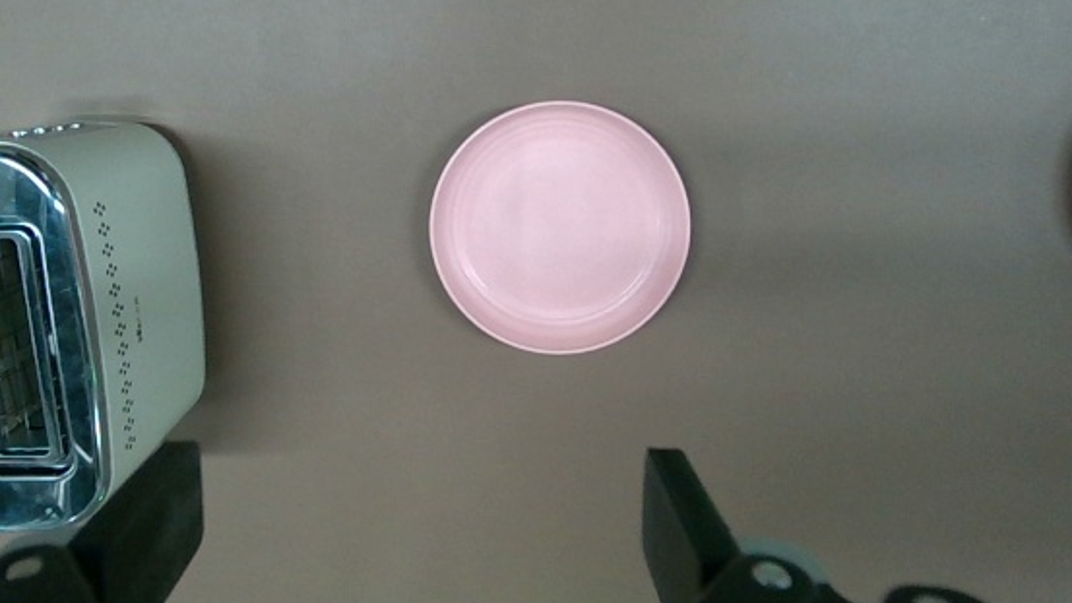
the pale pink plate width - 204 mm.
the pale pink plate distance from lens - 598 mm.
